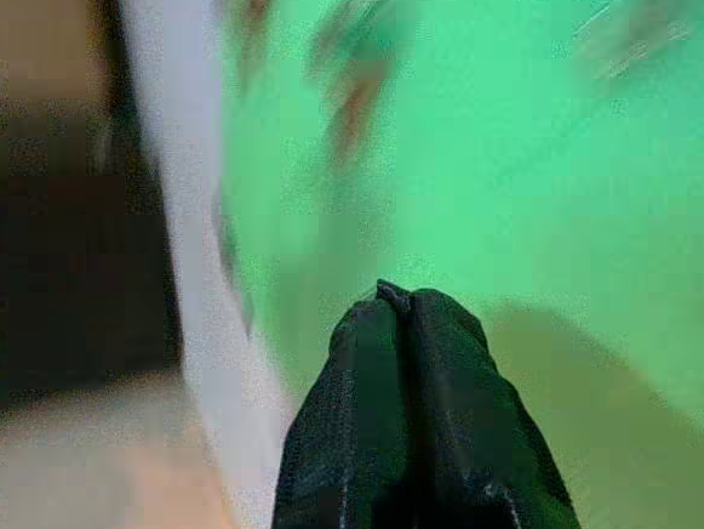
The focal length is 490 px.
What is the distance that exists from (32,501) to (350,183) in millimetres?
914

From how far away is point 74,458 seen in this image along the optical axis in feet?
2.747

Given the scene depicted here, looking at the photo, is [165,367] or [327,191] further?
[165,367]

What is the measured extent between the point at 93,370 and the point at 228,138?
2.312ft

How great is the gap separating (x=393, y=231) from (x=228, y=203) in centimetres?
25.7

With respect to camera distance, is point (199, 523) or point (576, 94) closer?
point (576, 94)

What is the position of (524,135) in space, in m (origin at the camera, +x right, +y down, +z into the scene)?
(0.045, -0.033, 0.126)

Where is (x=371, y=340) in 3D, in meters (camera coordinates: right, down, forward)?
(0.003, 0.012, 0.079)

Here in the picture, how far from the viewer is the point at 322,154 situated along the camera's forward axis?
0.760 feet

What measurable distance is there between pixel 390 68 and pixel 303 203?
0.108 metres

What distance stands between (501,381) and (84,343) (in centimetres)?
93.4

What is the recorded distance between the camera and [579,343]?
120 mm

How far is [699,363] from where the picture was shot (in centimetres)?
9.6

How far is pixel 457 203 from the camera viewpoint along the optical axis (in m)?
0.154

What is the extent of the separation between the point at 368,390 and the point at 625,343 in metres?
0.073

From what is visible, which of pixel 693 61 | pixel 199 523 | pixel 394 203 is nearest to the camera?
pixel 693 61

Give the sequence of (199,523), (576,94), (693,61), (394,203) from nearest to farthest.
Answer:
1. (693,61)
2. (576,94)
3. (394,203)
4. (199,523)

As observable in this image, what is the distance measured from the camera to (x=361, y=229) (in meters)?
0.212

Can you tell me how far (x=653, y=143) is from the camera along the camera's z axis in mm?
97

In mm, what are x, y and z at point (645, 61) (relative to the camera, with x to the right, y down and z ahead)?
(58, -40, 96)

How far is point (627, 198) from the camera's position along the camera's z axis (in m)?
0.104

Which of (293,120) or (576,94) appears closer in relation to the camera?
(576,94)

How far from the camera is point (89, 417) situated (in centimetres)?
86.3
